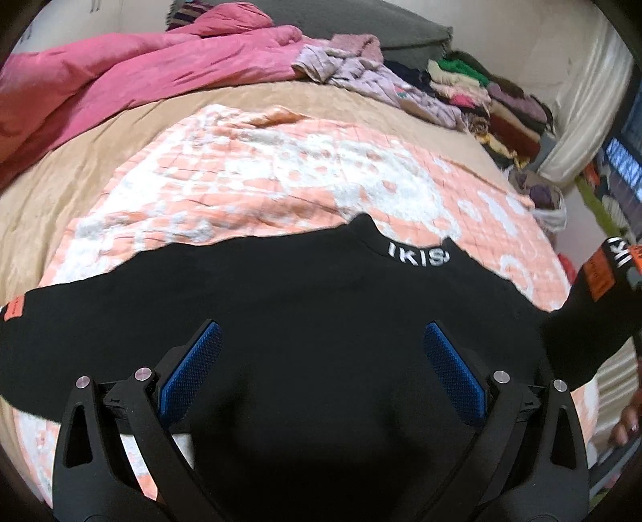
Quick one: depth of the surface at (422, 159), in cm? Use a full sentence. The surface at (422, 159) lies at roughly 48.3 centimeters from the camera.
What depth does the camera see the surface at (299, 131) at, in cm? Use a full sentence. The distance between the lens and the surface at (299, 131) is 40.4 centimeters.
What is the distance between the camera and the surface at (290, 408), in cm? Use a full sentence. The z-distance from the camera to the surface at (290, 408) is 13.9 centimeters.
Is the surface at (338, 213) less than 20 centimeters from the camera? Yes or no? No
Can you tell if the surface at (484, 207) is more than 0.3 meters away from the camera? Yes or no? Yes
